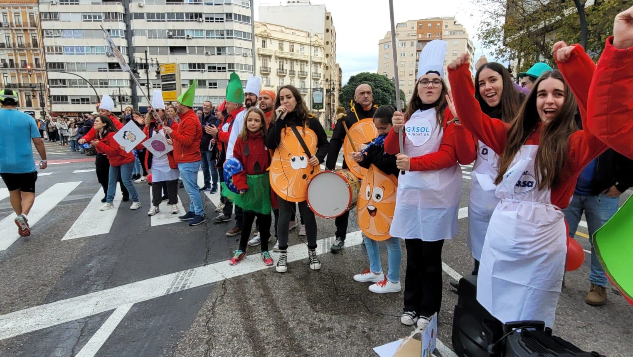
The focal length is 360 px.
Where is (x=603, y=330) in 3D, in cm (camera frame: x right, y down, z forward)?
(238, 126, 299)

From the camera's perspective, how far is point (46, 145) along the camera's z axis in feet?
85.3

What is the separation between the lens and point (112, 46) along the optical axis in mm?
6821

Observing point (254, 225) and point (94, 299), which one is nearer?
point (94, 299)

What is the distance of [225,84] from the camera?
202 feet

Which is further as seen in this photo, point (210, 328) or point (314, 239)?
point (314, 239)

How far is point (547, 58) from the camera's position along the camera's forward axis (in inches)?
600

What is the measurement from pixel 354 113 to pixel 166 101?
4880 mm

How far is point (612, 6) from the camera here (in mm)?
10554

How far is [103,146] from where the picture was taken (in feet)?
21.7

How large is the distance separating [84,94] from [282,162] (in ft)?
220

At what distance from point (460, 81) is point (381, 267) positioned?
8.79ft

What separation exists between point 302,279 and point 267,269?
19.3 inches

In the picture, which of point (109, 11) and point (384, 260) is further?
point (109, 11)

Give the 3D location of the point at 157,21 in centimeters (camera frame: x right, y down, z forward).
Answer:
(-2513, -2471, 5684)

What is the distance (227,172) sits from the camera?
4174 mm

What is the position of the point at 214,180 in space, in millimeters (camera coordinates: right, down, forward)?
(-2469, 45, 8665)

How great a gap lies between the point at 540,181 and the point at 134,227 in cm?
586

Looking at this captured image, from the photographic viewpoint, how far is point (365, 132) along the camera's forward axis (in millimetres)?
4131

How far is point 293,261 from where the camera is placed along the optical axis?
4.49m

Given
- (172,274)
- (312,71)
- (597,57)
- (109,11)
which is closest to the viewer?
(172,274)

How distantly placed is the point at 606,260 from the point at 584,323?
7.09 feet

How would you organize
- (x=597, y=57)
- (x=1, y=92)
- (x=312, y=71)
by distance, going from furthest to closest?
(x=312, y=71), (x=597, y=57), (x=1, y=92)
